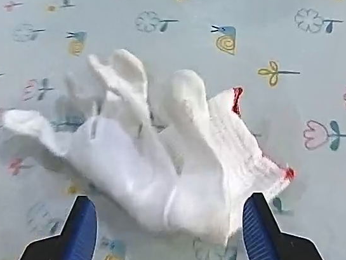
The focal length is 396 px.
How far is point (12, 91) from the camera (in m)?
0.25
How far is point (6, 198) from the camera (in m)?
0.22
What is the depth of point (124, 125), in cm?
19.9
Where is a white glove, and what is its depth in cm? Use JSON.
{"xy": [154, 147], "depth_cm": 18.3}
